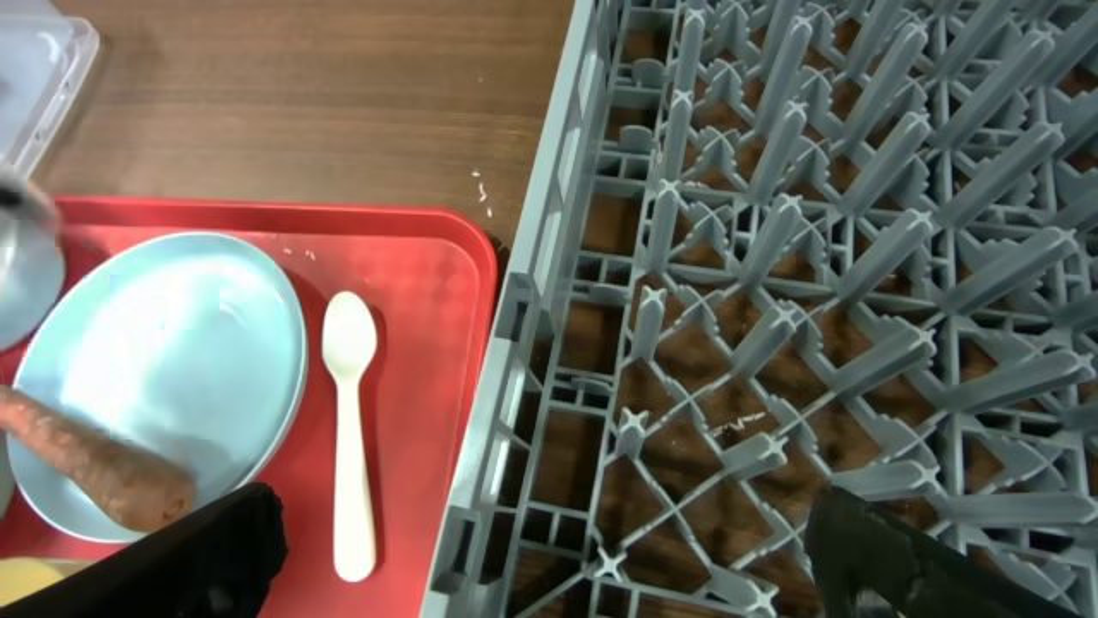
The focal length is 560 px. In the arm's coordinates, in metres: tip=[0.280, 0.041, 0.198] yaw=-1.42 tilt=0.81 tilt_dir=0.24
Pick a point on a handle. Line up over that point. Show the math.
Handle: pixel (355, 550)
Going straight down, the gripper lands at: (578, 522)
Gap right in the image ≈ -0.117 m
Gap up in the image ≈ -0.016 m
Image right, in the arm's axes = (cos(yaw), sin(yaw)) = (cos(-1.42), sin(-1.42)) = (0.150, -0.989)
Image up, in the arm's axes = (-sin(yaw), cos(yaw)) = (0.989, 0.150)
Move = gap right × image right + gap up × image up = -0.117 × (0.150, -0.989) + (-0.016) × (0.989, 0.150) = (-0.033, 0.113) m
Target = tip + move = (0.280, 0.041) + (-0.033, 0.113) = (0.247, 0.154) m
Length of the move = √((-0.033)² + 0.113²) = 0.118 m
Lined up already (within 0.02 m)? 0.118 ≥ 0.02, so no
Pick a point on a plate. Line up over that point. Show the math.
Plate: pixel (165, 357)
Going straight down, the gripper lands at: (578, 522)
Gap right in the image ≈ -0.259 m
Gap up in the image ≈ 0.093 m
Image right, in the arm's axes = (cos(yaw), sin(yaw)) = (cos(-1.42), sin(-1.42)) = (0.150, -0.989)
Image up, in the arm's axes = (-sin(yaw), cos(yaw)) = (0.989, 0.150)
Move = gap right × image right + gap up × image up = -0.259 × (0.150, -0.989) + 0.093 × (0.989, 0.150) = (0.053, 0.270) m
Target = tip + move = (0.280, 0.041) + (0.053, 0.270) = (0.333, 0.311) m
Length of the move = √(0.053² + 0.270²) = 0.275 m
Lined up already (within 0.02 m)? 0.275 ≥ 0.02, so no
